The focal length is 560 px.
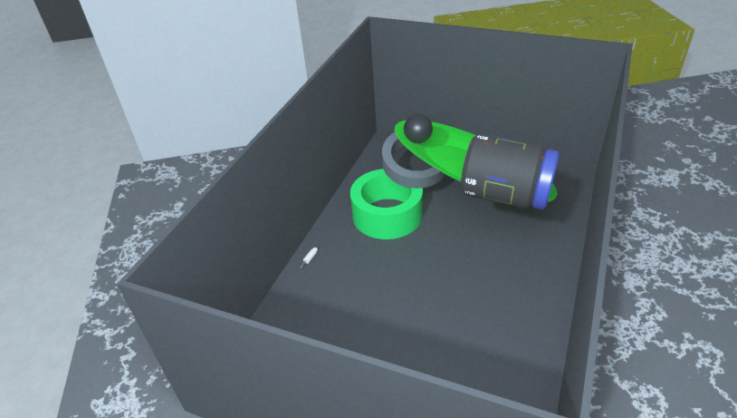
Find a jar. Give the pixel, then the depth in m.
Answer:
[509,171], 0.606 m

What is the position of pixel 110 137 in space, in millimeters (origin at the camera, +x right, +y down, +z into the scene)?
(-1197, -331, 2607)

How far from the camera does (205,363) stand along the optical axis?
0.54 m

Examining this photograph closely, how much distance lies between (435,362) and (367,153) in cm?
43.7

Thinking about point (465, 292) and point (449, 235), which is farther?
point (449, 235)

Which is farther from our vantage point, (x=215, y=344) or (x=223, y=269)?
(x=223, y=269)

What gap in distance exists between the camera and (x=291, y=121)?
73.3cm

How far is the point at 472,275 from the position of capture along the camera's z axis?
769mm

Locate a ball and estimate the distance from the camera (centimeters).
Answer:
[417,129], 74.7 centimeters

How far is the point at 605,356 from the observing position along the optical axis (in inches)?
26.19

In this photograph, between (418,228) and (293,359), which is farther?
(418,228)

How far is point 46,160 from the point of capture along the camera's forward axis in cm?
249.9

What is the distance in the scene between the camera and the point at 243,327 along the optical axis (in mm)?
465

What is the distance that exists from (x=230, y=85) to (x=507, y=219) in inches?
59.48

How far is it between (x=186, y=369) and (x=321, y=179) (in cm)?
37.5

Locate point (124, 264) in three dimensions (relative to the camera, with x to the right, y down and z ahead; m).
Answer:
(-0.360, 0.081, 0.831)

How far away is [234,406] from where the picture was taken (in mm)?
583

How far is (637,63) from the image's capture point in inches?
80.96

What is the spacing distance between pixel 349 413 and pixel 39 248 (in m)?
1.98
